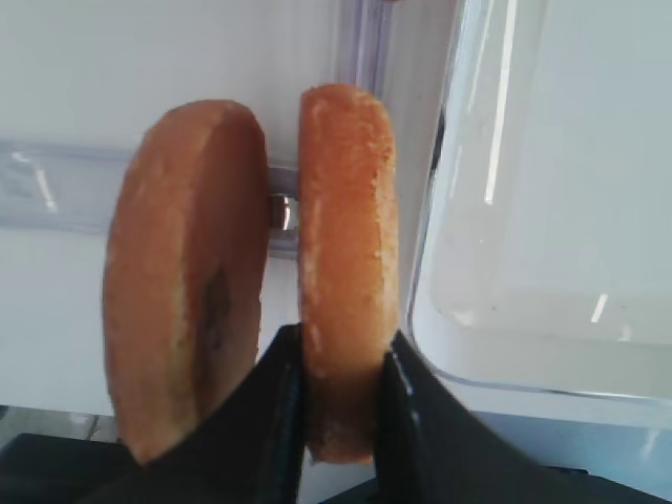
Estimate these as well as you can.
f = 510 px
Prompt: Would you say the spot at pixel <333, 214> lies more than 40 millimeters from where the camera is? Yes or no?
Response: yes

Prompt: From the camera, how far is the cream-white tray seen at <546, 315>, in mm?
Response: 204 millimeters

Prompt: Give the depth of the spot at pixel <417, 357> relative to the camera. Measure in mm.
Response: 100 millimeters

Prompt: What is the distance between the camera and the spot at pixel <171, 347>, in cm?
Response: 10.0 centimeters

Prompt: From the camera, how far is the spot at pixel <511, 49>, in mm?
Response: 164 millimeters

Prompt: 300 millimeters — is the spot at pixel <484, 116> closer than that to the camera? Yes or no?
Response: yes

